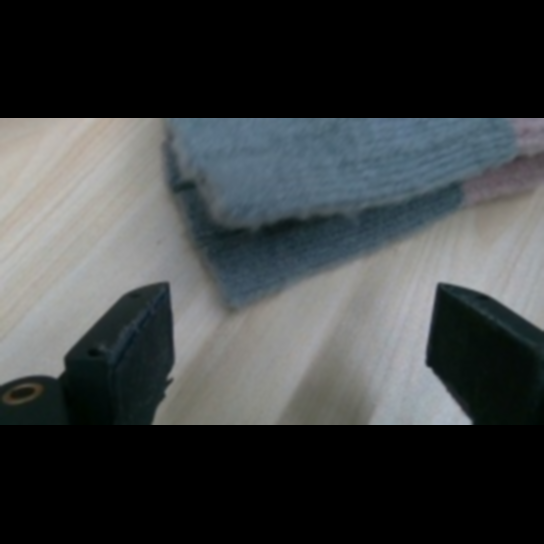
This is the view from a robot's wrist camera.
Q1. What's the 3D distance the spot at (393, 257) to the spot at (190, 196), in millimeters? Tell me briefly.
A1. My estimate is 76mm.

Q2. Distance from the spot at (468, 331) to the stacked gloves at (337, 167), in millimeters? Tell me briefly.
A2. It comes to 55mm.

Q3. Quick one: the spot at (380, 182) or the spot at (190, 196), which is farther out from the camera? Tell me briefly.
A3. The spot at (190, 196) is the more distant one.

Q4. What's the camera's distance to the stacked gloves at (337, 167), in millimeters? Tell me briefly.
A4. 109mm from the camera.

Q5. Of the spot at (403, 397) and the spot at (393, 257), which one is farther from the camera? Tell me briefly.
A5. The spot at (393, 257) sits farther back.

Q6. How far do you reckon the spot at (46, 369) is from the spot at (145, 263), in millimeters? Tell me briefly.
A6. About 43mm apart.

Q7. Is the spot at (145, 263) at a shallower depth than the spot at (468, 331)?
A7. No.

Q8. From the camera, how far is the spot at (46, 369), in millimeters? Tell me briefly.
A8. Somewhere near 111mm.

